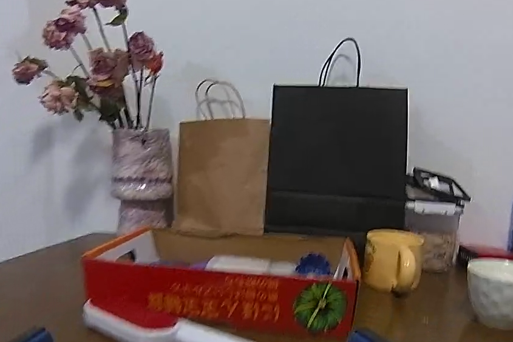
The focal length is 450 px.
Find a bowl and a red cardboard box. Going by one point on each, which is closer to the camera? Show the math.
Bowl: pixel (502, 292), depth ≈ 46.3 cm
Red cardboard box: pixel (118, 270), depth ≈ 53.3 cm
Depths: 46.3 < 53.3
Closer: bowl
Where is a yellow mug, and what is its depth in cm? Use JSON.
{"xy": [394, 254], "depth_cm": 63.6}
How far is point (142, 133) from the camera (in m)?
0.902
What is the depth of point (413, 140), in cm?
82.6
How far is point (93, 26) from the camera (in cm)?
102.6
